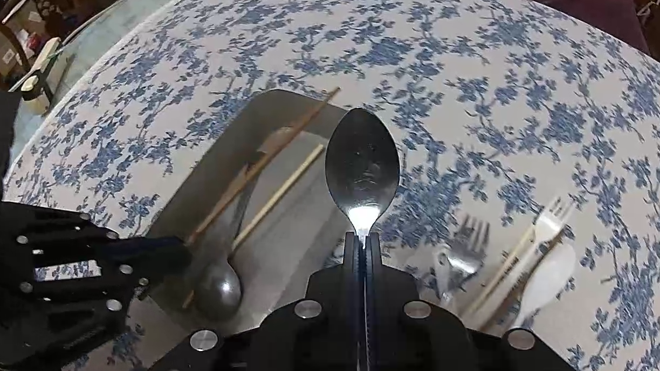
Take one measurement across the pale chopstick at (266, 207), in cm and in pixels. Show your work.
Real size ~ 12.9 cm
Endpoints: (229, 250), (323, 144)
Size in the image = sqrt((323 - 229)**2 + (250 - 144)**2) = 142 px
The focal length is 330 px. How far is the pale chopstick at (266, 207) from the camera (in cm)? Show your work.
Distance from the camera = focal length * real size / size in the image = 330 * 12.9 / 142 = 30.0 cm
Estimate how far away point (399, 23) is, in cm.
43.2
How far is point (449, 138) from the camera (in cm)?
32.1
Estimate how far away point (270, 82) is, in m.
0.38
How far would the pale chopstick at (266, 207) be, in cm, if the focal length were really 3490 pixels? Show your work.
Distance from the camera = focal length * real size / size in the image = 3490 * 12.9 / 142 = 317.0 cm
